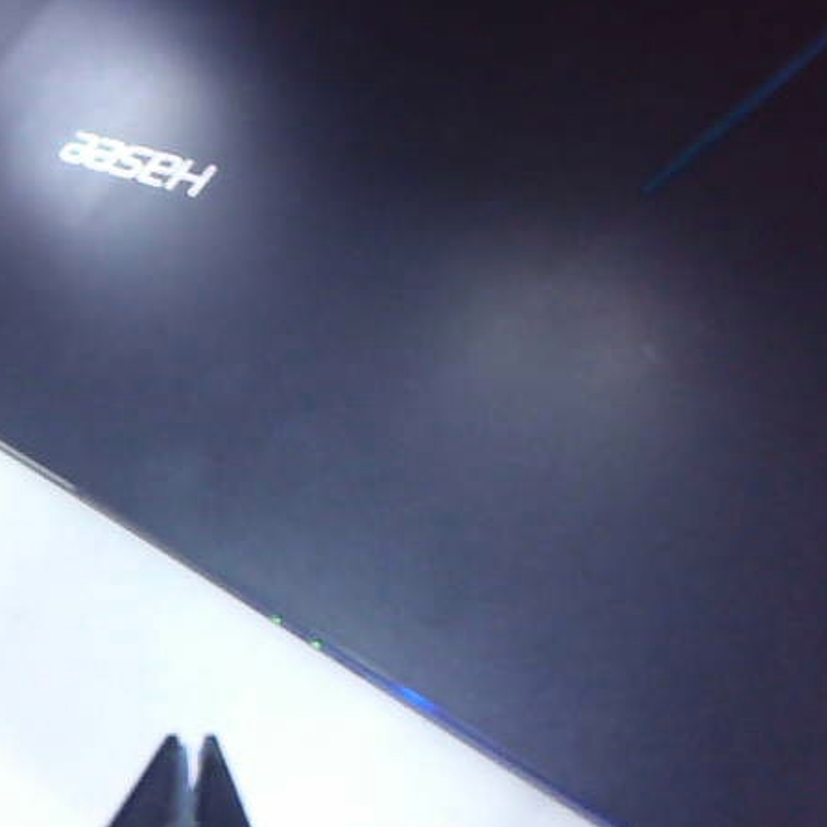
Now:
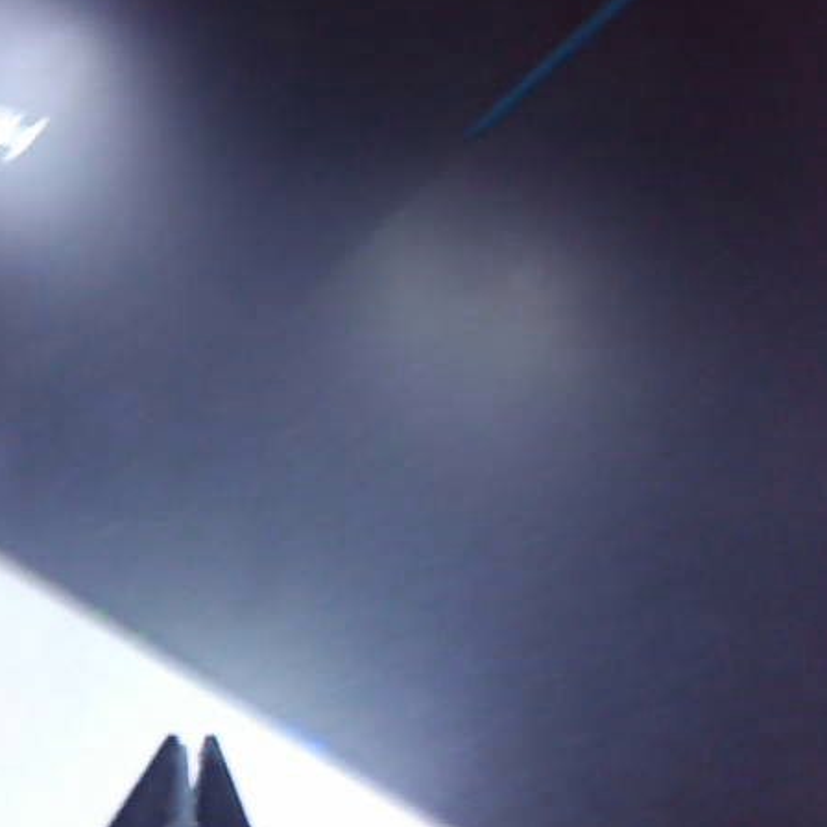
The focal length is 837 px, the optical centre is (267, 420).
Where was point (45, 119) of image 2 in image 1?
[211, 167]
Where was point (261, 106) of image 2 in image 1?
[421, 158]
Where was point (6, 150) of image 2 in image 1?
[180, 192]
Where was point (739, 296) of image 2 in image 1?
out of view
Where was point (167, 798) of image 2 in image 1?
on the gripper
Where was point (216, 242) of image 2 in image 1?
[384, 287]
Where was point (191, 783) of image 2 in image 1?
on the gripper
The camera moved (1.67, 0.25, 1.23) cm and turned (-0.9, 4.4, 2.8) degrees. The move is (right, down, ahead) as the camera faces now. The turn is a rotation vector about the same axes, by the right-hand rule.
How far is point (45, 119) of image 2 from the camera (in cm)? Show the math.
In image 1: (211, 167)
Lens distortion: small
Without the rotation = (211, 167) rotated by (0.9, -4.4, -2.8) degrees = (133, 155)
Parallax in x = 133 - 45 = 88 px
Pixels from centre = 133 - 267 = -134 px
Depth = (focal length · move right - pixels from centre · move ahead) / parallax = (837 · 1.67 - (-134) · 1.23) / 88 = (1397.79 - (-164.82)) / 88 = 1562.61 / 88 = 17.8 cm
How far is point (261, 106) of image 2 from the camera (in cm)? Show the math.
In image 1: (421, 158)
Lens distortion: small
Without the rotation = (421, 158) rotated by (0.9, -4.4, -2.8) degrees = (343, 141)
Parallax in x = 343 - 261 = 82 px
Pixels from centre = 343 - 267 = 76 px
Depth = (focal length · move right - pixels from centre · move ahead) / parallax = (837 · 1.67 - 76 · 1.23) / 82 = (1397.79 - 93.48) / 82 = 1304.31 / 82 = 15.9 cm
